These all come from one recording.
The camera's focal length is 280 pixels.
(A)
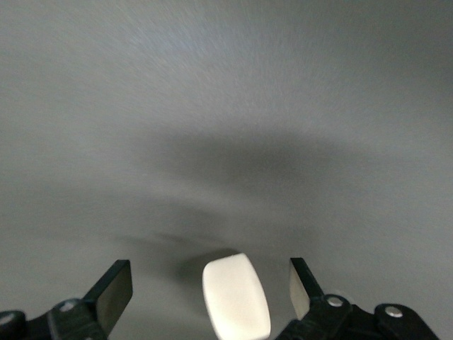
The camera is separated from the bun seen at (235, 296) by 18.5 cm.
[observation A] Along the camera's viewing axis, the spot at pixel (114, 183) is 18.6 cm out.
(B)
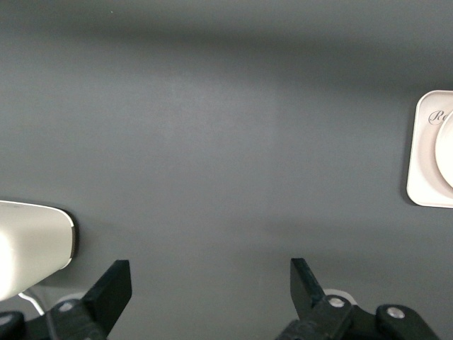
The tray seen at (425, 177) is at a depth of 52.5 cm.
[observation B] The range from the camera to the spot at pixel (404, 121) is 52.4 cm.
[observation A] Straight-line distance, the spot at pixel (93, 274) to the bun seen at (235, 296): 10.8 cm.
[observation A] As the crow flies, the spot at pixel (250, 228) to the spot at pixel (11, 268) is 17.9 cm.
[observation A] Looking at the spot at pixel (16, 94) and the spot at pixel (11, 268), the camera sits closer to the spot at pixel (16, 94).
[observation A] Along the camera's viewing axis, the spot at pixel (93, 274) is 20.4 cm out.
